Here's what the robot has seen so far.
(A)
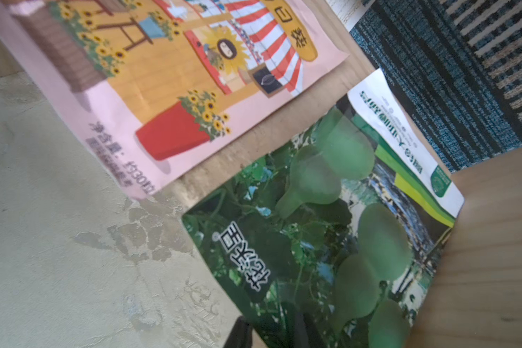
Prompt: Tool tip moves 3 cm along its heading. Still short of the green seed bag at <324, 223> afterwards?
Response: Yes

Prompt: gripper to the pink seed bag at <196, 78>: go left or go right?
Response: Left

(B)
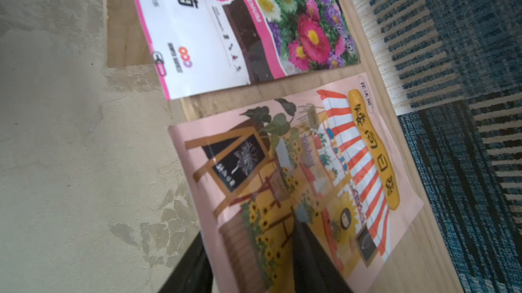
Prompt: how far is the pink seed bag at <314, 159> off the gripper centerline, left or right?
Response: Right: 3.4 cm

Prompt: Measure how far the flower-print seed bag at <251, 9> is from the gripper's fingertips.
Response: Roughly 11.3 cm

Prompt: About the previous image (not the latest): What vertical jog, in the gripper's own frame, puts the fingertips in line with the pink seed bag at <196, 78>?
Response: Up: 8.4 cm

